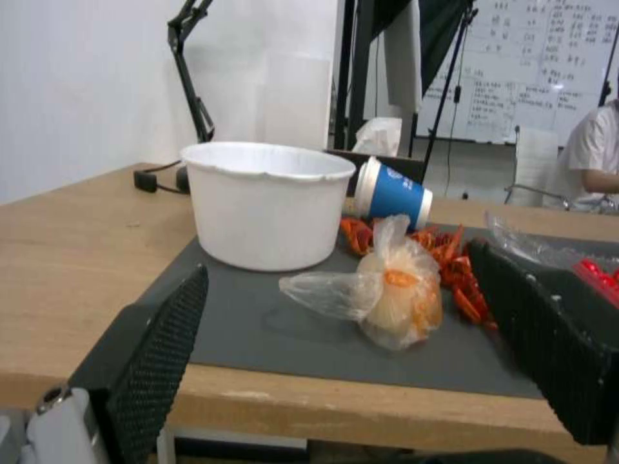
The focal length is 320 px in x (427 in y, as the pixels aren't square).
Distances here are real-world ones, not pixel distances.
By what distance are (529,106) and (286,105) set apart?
2461mm

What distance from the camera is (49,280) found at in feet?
1.038

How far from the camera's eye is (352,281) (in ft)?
0.884

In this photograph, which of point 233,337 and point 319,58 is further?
point 319,58

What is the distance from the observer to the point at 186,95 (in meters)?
0.698

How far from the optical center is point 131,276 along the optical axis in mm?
338

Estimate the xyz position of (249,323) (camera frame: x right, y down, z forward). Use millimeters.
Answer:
(-55, 60, 289)

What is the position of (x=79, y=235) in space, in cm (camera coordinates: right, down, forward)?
(-30.6, 0.0, 41.2)

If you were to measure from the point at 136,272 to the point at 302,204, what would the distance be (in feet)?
0.632

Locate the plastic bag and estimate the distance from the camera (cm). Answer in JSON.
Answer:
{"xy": [387, 297], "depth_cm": 26.7}

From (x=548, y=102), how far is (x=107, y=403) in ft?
10.224

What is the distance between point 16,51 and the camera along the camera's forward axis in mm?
782

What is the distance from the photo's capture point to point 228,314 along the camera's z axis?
297 millimetres

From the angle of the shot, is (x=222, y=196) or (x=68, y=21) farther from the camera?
(x=68, y=21)

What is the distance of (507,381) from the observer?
253mm

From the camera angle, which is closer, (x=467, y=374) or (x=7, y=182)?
(x=467, y=374)

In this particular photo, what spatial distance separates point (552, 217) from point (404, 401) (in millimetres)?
789

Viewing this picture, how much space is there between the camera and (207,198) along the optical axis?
35.8 cm
